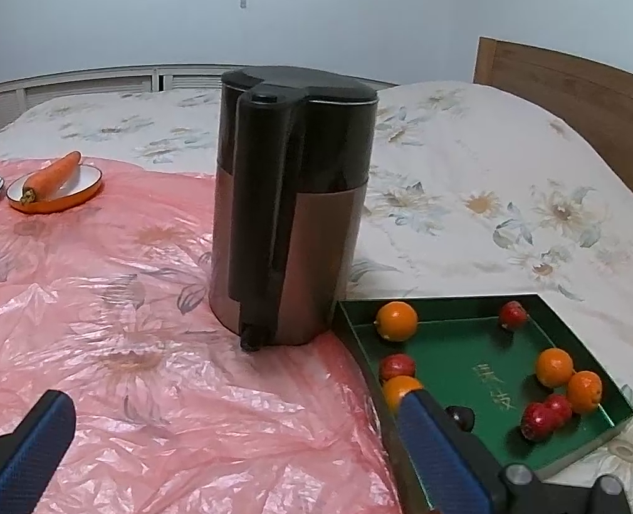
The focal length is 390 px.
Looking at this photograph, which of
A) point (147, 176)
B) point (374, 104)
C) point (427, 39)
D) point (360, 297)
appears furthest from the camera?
point (427, 39)

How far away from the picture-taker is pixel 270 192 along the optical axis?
22.7cm

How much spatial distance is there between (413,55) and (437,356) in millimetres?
2100

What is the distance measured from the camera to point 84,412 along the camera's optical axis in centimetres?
22.4

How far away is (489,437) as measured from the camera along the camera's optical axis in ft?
0.922

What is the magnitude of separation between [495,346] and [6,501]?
43.9 centimetres

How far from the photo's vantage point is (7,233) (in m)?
0.398

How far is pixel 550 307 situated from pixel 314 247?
343mm

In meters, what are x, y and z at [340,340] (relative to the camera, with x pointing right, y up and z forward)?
(0.023, -0.078, 0.355)

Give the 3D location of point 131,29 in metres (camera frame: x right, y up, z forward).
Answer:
(-0.876, 1.199, 1.561)

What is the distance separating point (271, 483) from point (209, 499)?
3.9cm

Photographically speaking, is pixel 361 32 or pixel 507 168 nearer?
pixel 507 168

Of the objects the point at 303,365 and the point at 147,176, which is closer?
the point at 303,365

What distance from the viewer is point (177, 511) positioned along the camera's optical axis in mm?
175

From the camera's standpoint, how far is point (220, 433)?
23.8 centimetres

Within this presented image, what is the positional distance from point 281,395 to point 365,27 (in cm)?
210.3

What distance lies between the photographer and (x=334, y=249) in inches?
13.07

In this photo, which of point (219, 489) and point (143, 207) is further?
point (143, 207)

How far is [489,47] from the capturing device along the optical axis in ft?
4.976

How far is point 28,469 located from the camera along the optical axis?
0.191ft

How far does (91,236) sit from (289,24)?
1.801 m

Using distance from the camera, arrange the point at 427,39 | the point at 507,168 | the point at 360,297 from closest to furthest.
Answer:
the point at 360,297 < the point at 507,168 < the point at 427,39

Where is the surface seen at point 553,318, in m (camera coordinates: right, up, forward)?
(0.312, -0.072, 0.427)
